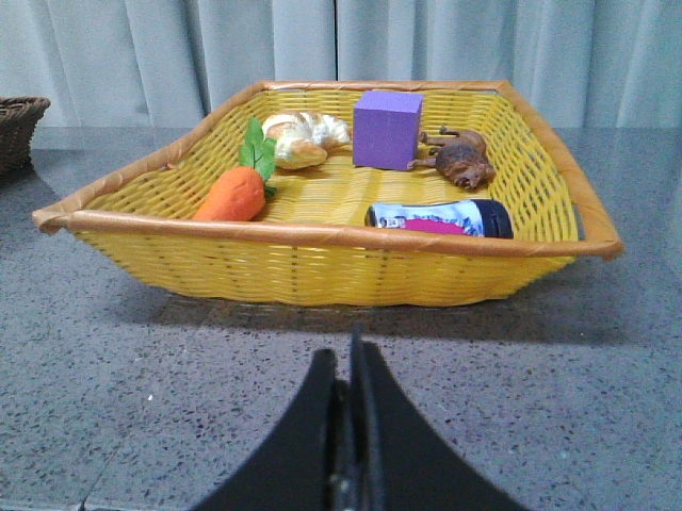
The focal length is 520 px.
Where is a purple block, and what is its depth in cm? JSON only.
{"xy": [387, 116], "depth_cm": 48.7}
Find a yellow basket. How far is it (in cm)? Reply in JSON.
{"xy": [309, 250], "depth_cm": 25.5}
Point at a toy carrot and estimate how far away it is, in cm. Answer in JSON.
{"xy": [236, 197], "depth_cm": 38.5}
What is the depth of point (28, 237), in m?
0.421
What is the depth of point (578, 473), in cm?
19.8
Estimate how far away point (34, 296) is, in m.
0.333
